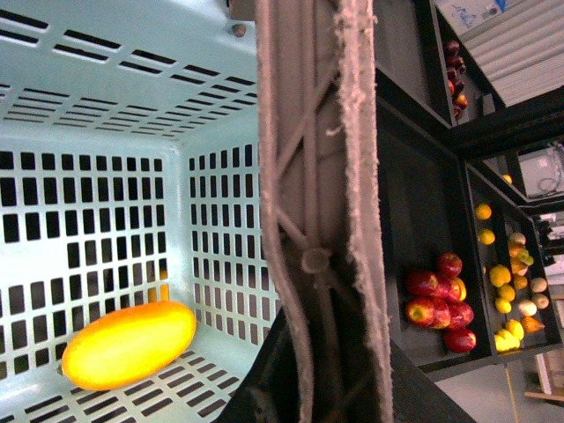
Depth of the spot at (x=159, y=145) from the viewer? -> Its depth is about 0.342 meters.
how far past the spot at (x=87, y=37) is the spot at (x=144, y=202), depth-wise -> 0.183 meters, approximately.
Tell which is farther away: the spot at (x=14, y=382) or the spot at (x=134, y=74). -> The spot at (x=14, y=382) is the more distant one.
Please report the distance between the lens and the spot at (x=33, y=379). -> Depth: 0.272 meters.
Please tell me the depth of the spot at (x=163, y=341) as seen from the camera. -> About 0.296 meters.
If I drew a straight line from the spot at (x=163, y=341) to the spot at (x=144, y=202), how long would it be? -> Approximately 0.130 meters.
